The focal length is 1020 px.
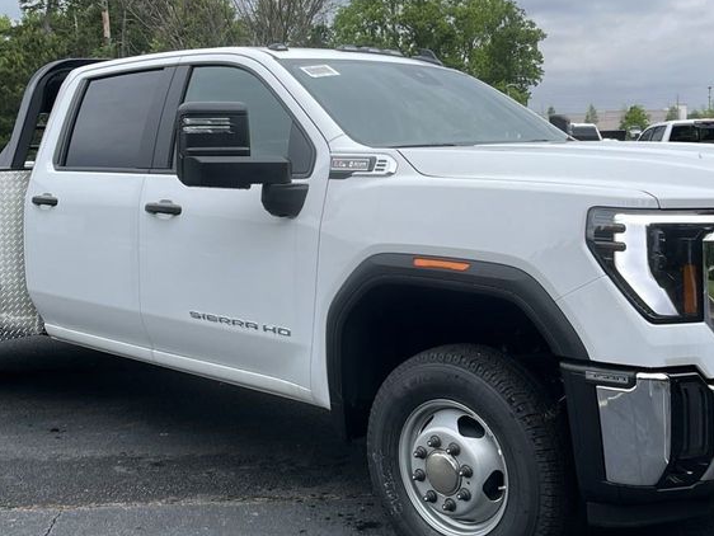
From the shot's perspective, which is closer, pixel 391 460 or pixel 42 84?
pixel 391 460

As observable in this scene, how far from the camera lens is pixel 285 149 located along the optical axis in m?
4.27

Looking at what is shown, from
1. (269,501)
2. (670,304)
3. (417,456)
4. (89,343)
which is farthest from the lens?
(89,343)

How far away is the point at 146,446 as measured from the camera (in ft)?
17.7

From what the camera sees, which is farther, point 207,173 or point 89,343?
point 89,343

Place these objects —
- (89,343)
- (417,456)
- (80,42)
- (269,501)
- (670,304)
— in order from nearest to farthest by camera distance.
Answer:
1. (670,304)
2. (417,456)
3. (269,501)
4. (89,343)
5. (80,42)

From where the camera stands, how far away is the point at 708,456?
9.89ft

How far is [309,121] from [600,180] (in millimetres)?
1335

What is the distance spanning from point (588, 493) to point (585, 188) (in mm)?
953

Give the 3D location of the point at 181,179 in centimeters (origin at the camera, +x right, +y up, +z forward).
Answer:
(-66, 33, 380)

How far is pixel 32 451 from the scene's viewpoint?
212 inches

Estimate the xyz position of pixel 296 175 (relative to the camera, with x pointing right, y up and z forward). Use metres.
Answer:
(-0.24, 0.37, 4.04)

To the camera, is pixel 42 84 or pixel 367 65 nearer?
pixel 367 65

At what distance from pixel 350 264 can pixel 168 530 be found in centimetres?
137

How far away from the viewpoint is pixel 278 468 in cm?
500

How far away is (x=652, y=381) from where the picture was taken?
3.00m

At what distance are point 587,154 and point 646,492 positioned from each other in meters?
1.19

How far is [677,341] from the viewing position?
9.80 feet

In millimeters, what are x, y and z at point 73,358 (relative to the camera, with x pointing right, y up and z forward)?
(-2133, -678, 7755)

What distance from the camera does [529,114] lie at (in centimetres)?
516

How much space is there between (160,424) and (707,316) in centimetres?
361

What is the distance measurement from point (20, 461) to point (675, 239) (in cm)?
360

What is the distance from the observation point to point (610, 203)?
3.08m
